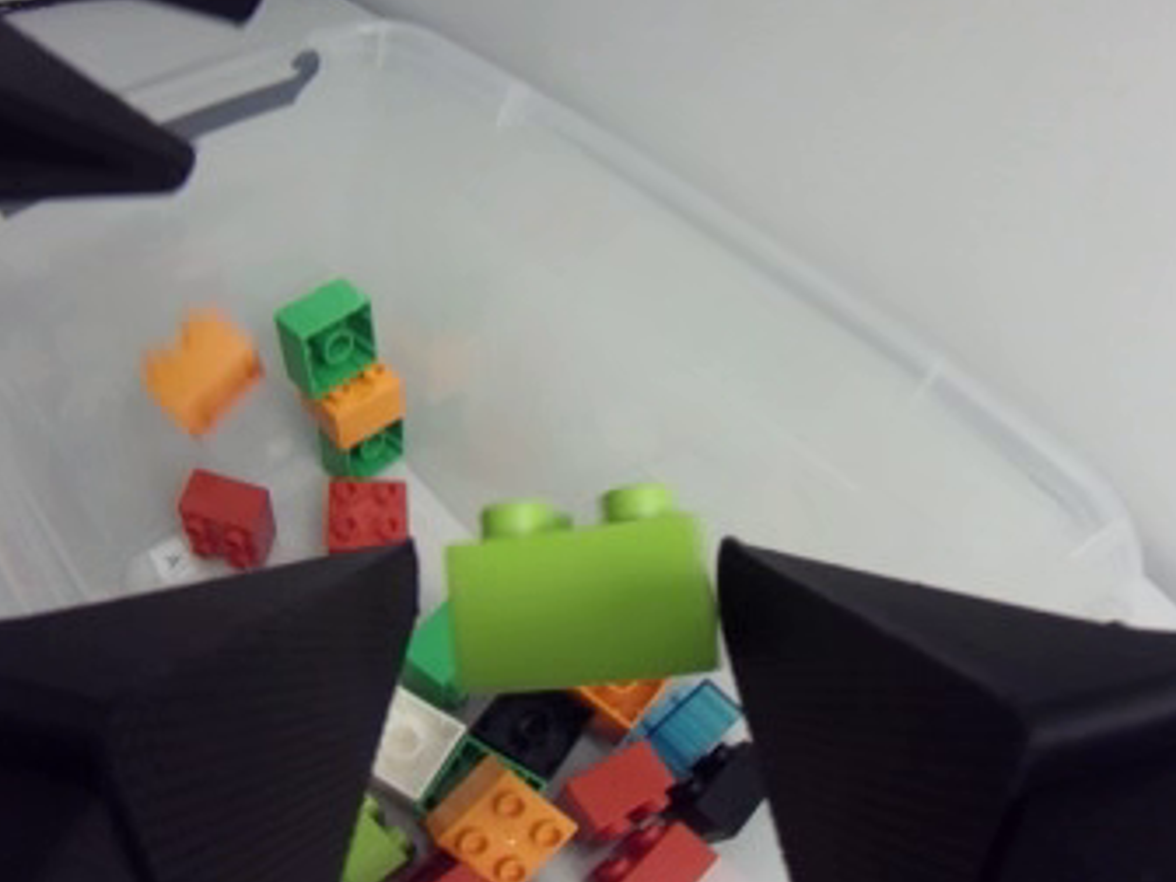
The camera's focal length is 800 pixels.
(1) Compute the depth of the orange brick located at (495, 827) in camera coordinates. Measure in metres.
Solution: 0.199 metres.
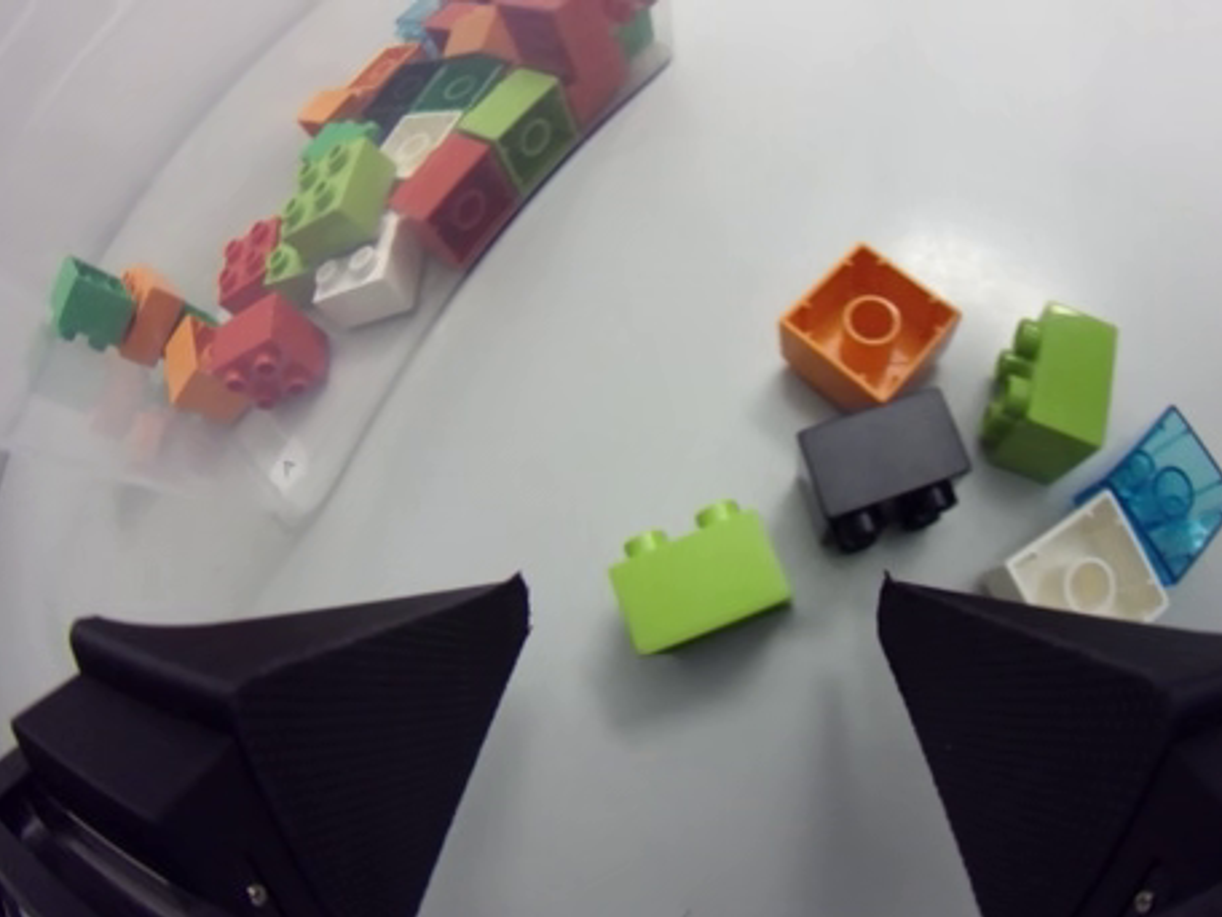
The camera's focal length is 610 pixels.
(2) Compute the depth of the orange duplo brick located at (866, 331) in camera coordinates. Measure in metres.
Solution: 0.145 metres.
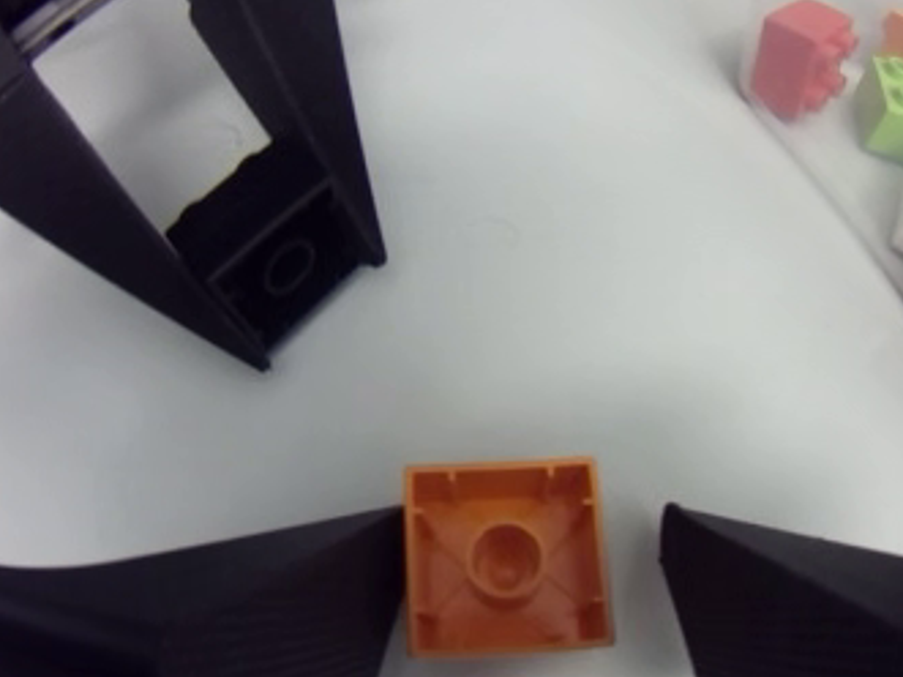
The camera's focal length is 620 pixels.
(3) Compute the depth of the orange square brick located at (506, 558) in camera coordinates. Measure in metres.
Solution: 0.097 metres.
